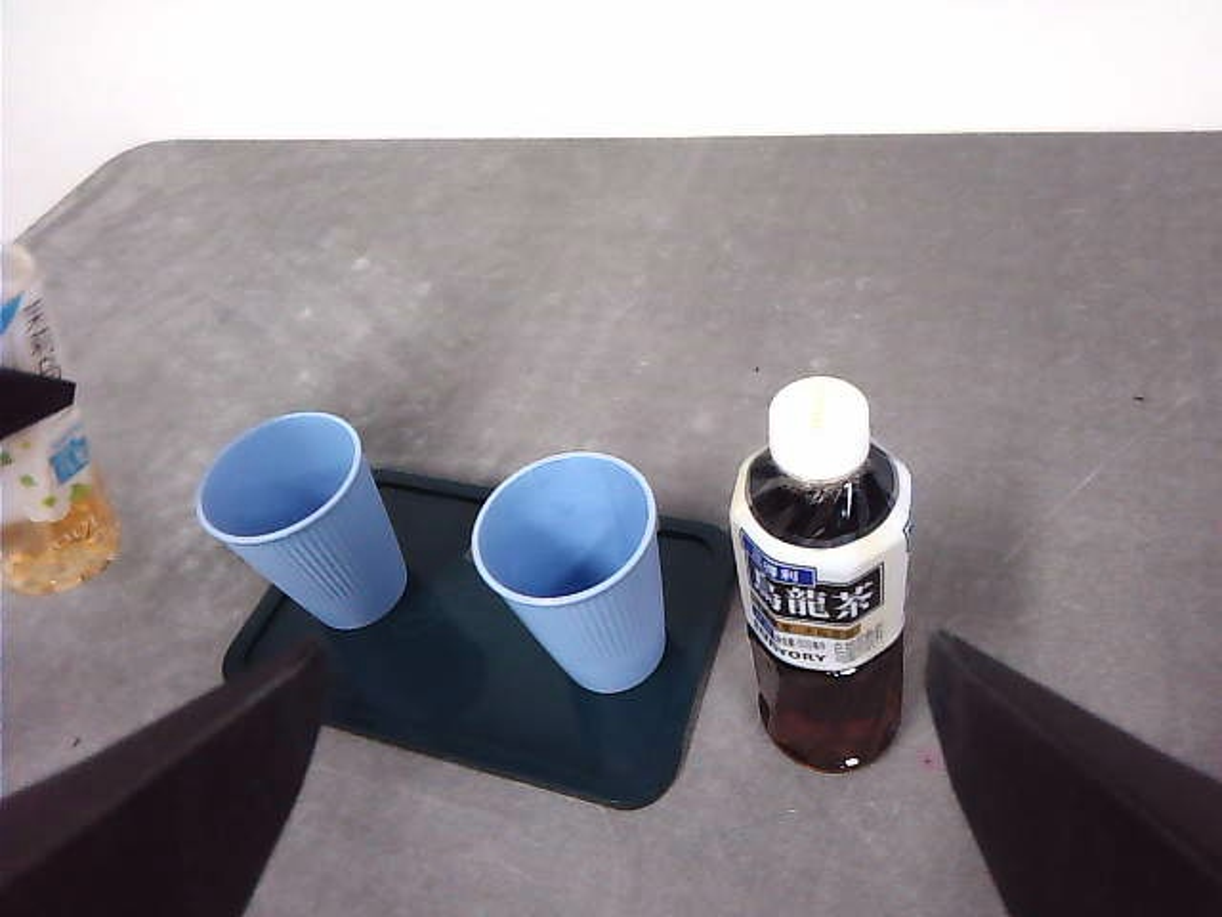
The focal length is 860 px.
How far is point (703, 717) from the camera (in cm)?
41.9
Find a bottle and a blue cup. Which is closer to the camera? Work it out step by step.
Bottle: pixel (821, 505), depth: about 27.3 cm
Blue cup: pixel (287, 497), depth: about 46.5 cm
Comparison: 27.3 < 46.5
Closer to the camera: bottle
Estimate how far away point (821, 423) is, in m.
0.262
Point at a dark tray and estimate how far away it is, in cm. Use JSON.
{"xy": [447, 679], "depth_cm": 45.0}
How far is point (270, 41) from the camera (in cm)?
80.7
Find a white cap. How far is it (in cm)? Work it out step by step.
Pixel: (821, 411)
Edge pixels: (820, 377), (820, 482)
Span in the image = 482 - 377 = 105 px
Physical span: about 3.3 cm
Distance from the camera = focal length * physical span / span in the image = 860 * 3.3 / 105 = 27.0 cm
